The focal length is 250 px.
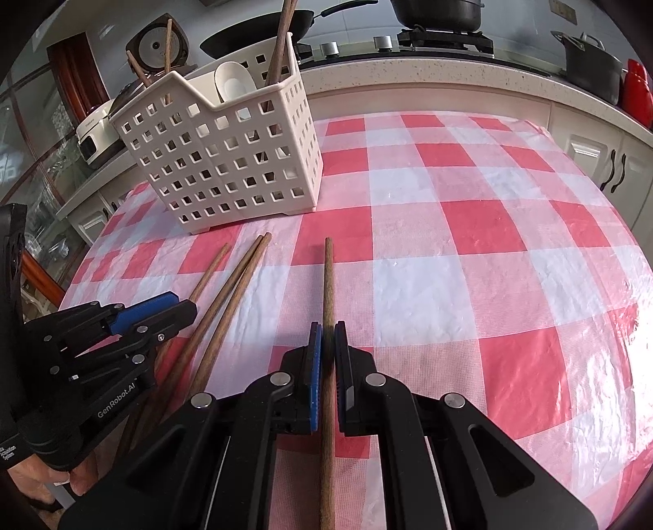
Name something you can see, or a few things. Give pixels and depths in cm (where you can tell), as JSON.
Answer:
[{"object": "table", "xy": [469, 285], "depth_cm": 13.1}, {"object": "black pot", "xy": [592, 65]}, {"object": "white spoon", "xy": [233, 82], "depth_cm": 16.2}]

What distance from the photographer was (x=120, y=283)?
0.707 feet

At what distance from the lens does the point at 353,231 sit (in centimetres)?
17.9

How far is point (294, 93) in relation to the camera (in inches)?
5.89

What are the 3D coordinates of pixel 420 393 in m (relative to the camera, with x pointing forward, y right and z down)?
(0.103, 0.044, 0.058)

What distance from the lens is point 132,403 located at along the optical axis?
69 mm

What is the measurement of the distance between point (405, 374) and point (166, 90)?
0.23 metres

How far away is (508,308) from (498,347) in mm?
26

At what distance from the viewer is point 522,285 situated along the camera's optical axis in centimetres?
12.1

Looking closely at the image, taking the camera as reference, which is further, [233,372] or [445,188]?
[445,188]

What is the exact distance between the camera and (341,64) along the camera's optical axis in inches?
10.66

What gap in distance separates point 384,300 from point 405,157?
171mm

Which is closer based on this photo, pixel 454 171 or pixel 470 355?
pixel 470 355

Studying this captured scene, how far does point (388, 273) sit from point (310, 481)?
0.405 ft

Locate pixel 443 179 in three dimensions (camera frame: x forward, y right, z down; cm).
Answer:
(19.8, 10.3, -8.1)

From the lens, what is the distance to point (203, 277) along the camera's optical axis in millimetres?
182

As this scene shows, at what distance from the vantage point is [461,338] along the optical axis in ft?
0.37

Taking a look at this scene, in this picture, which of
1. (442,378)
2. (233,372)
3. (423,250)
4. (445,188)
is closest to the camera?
(442,378)
